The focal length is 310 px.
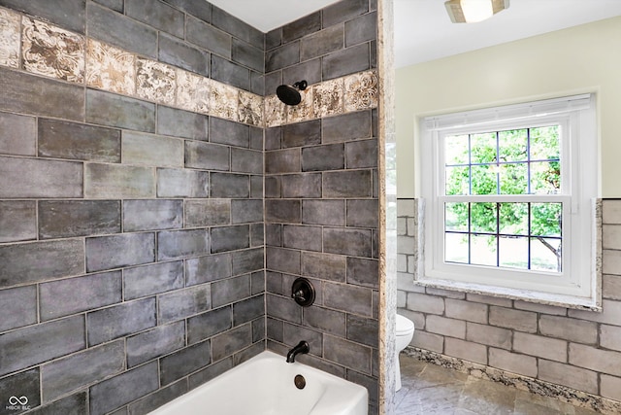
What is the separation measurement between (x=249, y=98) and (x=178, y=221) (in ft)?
2.69

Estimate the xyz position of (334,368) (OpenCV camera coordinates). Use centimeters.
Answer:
(12, 83, 163)

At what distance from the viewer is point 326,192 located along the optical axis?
165cm

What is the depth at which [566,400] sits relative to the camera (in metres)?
2.11

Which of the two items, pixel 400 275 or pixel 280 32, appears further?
pixel 400 275

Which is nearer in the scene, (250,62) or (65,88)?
(65,88)

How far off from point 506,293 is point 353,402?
1.54 metres

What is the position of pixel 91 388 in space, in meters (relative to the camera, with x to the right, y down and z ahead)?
(-0.83, 0.68, 1.19)

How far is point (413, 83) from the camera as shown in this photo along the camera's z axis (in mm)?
2715

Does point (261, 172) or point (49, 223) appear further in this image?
point (261, 172)

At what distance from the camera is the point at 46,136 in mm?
1080

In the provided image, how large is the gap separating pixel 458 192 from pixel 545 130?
74cm

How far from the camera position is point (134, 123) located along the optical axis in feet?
4.31

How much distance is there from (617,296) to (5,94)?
3168mm

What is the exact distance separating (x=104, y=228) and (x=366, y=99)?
1.26 m

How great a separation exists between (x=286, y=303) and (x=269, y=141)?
3.16 feet

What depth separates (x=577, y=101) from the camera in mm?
2135

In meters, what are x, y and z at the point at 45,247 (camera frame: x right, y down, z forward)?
(-0.91, 0.14, 1.08)

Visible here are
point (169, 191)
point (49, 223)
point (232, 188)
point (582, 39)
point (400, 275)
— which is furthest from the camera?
point (400, 275)

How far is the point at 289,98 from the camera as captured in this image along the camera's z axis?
5.49 feet

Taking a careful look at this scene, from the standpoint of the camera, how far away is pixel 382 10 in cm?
147

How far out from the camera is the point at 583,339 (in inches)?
81.4

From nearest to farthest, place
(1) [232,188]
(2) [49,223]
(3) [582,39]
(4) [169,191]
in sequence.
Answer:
(2) [49,223]
(4) [169,191]
(1) [232,188]
(3) [582,39]
